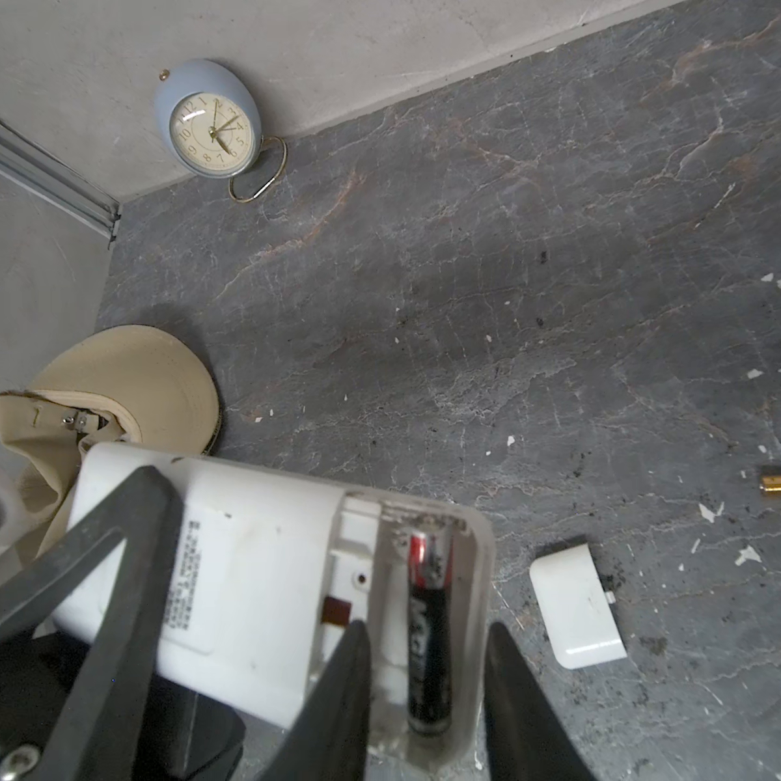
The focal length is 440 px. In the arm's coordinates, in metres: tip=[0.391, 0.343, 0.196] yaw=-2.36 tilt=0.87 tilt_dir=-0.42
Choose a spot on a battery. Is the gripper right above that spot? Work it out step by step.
Battery: pixel (430, 530)
Spot straight below the gripper: (423, 641)
Gap right in the picture: about 0.003 m
Gap up in the picture: about 0.021 m
Picture right, in the arm's axes = (cos(yaw), sin(yaw)) = (cos(-2.36), sin(-2.36)) = (-0.710, -0.704)
Picture up, in the arm's axes = (-sin(yaw), cos(yaw)) = (0.704, -0.710)
Move = gap right * picture right + gap up * picture up = 0.003 * (-0.710, -0.704) + 0.021 * (0.704, -0.710) = (0.013, -0.017) m
Target = tip + move = (0.391, 0.343) + (0.013, -0.017) = (0.404, 0.326) m
Length of the move = sqrt(0.013^2 + (-0.017)^2) = 0.021 m
Lined up (within 0.02 m)? 0.021 >= 0.02, so no
